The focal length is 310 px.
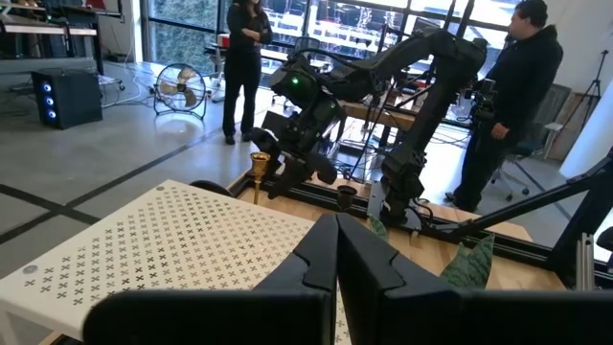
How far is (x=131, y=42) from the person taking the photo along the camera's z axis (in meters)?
4.619

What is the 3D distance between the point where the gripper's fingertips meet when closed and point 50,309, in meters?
0.267

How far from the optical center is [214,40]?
4.648 m

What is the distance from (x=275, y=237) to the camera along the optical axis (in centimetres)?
37.9

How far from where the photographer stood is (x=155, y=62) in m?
4.953

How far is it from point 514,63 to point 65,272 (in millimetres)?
2228

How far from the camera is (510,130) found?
1890 millimetres

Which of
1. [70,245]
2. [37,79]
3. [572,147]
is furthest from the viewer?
[572,147]

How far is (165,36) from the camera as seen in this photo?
4787 millimetres

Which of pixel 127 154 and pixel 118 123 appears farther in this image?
pixel 118 123

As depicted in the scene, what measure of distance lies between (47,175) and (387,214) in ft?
7.854

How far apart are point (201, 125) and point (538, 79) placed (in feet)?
10.065

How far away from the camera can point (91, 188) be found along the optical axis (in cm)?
206.8

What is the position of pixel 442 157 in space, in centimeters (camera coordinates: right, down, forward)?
(162.5, -21.9, 376.2)

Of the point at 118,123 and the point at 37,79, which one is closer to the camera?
the point at 37,79

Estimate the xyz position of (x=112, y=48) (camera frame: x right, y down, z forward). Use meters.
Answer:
(-2.903, -1.886, 4.549)

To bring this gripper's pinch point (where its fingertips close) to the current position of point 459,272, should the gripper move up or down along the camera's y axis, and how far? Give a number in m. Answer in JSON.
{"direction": "down", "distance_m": 0.078}

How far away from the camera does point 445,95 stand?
0.633 meters

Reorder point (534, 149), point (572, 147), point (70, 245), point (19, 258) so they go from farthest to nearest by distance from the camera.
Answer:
1. point (572, 147)
2. point (534, 149)
3. point (19, 258)
4. point (70, 245)

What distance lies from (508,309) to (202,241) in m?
0.348

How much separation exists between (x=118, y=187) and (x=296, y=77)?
82.47 inches

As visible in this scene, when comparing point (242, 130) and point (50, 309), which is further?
point (242, 130)

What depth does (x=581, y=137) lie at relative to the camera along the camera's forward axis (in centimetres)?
378.0

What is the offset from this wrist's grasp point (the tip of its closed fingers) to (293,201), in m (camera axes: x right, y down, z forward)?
(-0.047, 0.046, 0.663)

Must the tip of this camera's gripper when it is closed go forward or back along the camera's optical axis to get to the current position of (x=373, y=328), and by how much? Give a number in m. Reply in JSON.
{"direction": "back", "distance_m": 0.045}

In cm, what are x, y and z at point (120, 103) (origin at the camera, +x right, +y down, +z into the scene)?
(-221.5, -84.4, 362.0)

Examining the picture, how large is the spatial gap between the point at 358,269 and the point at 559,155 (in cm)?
513.3
